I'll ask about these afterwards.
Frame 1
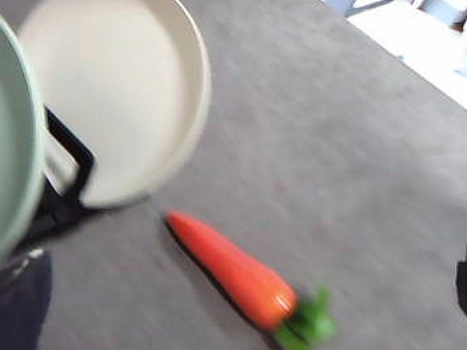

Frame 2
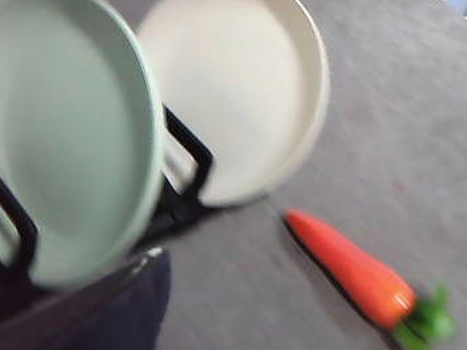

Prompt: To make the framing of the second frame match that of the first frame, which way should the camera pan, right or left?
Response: right

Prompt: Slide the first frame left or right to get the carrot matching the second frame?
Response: right

